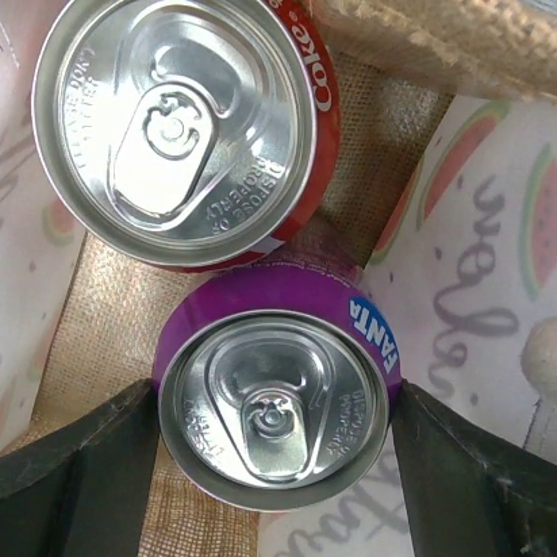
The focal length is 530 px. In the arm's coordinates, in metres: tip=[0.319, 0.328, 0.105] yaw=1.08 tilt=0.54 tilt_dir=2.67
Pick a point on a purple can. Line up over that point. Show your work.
Purple can: pixel (277, 379)
Spot straight below the gripper: (275, 394)
Gap right in the image ≈ 0.001 m
Gap up in the image ≈ 0.014 m
Image right, in the arm's axes = (cos(yaw), sin(yaw)) = (cos(1.08), sin(1.08)) = (0.471, 0.882)
Image up, in the arm's axes = (-sin(yaw), cos(yaw)) = (-0.882, 0.471)
Move = gap right × image right + gap up × image up = 0.001 × (0.471, 0.882) + 0.014 × (-0.882, 0.471) = (-0.012, 0.007) m
Goal = tip + move = (0.319, 0.328) + (-0.012, 0.007) = (0.307, 0.335) m
Distance to move = √((-0.012)² + 0.007²) = 0.014 m
Lined up before moving (within 0.02 m)? 0.014 < 0.02, so yes
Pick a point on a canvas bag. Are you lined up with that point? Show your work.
Canvas bag: pixel (199, 540)
Spot straight below the gripper: (275, 394)
Gap right in the image ≈ -0.033 m
Gap up in the image ≈ -0.087 m
Image right, in the arm's axes = (cos(yaw), sin(yaw)) = (cos(1.08), sin(1.08)) = (0.471, 0.882)
Image up, in the arm's axes = (-sin(yaw), cos(yaw)) = (-0.882, 0.471)
Move = gap right × image right + gap up × image up = -0.033 × (0.471, 0.882) + (-0.087) × (-0.882, 0.471) = (0.061, -0.070) m
Goal = tip + move = (0.319, 0.328) + (0.061, -0.070) = (0.380, 0.258) m
Distance to move = √(0.061² + (-0.070)²) = 0.093 m
Lined up (within 0.02 m)? 0.093 ≥ 0.02, so no
